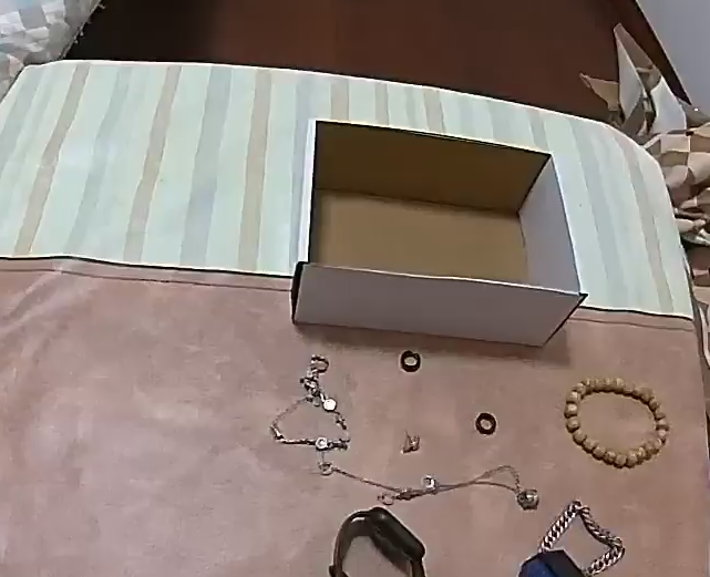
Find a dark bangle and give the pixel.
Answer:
[378,573]

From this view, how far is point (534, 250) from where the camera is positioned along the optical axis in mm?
495

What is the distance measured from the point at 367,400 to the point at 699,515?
258mm

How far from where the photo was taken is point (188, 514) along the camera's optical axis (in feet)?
1.21

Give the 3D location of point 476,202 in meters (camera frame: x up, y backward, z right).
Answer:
(0.067, -0.520, 0.095)

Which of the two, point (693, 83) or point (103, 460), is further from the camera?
point (693, 83)

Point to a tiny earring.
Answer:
(411, 440)

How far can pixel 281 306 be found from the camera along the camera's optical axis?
1.488 feet

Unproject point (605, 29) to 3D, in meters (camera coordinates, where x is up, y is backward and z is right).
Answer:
(0.650, -1.542, 0.645)

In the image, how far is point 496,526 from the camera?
1.300 ft

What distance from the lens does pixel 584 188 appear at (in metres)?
0.56

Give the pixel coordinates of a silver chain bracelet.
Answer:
[590,539]

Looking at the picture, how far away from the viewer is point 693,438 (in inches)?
17.91

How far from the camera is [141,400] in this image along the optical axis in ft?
1.31

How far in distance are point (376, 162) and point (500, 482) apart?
0.24m

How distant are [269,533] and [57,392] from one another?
16.0 centimetres

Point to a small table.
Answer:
(62,493)

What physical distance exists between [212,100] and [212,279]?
0.18 m

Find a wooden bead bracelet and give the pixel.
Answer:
(616, 423)

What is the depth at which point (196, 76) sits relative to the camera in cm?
56.3

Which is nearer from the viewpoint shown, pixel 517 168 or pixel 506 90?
pixel 517 168

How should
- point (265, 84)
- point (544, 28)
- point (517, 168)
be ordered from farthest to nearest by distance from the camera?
1. point (544, 28)
2. point (265, 84)
3. point (517, 168)
